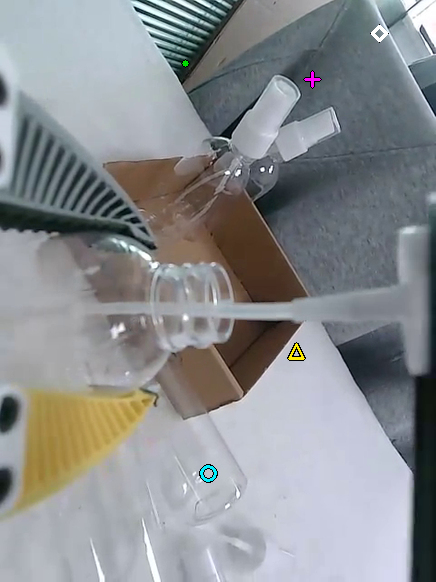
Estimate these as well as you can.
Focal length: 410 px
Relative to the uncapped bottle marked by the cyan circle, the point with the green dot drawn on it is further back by 74.3 cm.
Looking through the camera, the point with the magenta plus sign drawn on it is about 45.2 cm away.
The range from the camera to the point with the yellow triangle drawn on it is 39.1 cm.
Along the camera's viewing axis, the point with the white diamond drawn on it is 40.9 cm out.
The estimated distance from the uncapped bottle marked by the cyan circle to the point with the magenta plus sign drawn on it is 41.2 cm.
